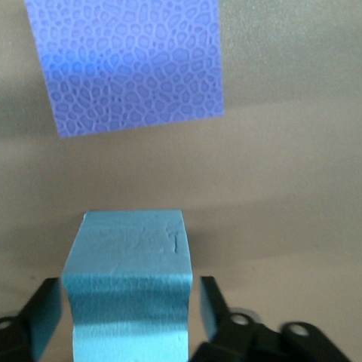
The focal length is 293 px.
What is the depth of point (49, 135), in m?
0.16
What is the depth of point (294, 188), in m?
0.17
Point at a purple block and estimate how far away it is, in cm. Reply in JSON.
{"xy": [129, 64], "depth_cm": 9.8}
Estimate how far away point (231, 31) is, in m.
0.14
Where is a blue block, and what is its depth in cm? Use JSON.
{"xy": [129, 302], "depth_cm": 13.1}
